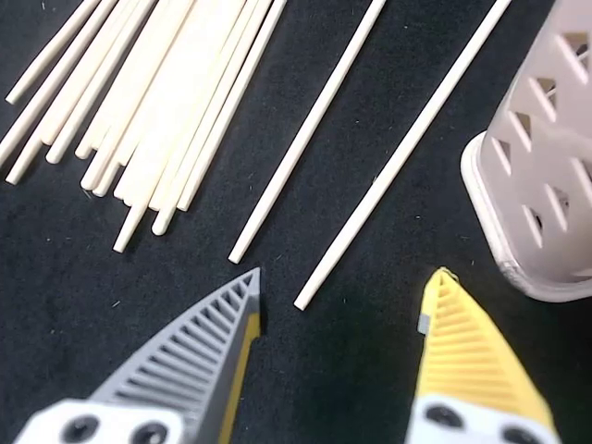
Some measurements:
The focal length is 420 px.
i need the depth for the spot at pixel (376,252)
Report lengths in mm.

165

Range to the spot at pixel (20,232)? Report lengths in mm.

183

How far are the spot at pixel (170,133) and the spot at pixel (376,252) from each other? Report lengths in mm.

105

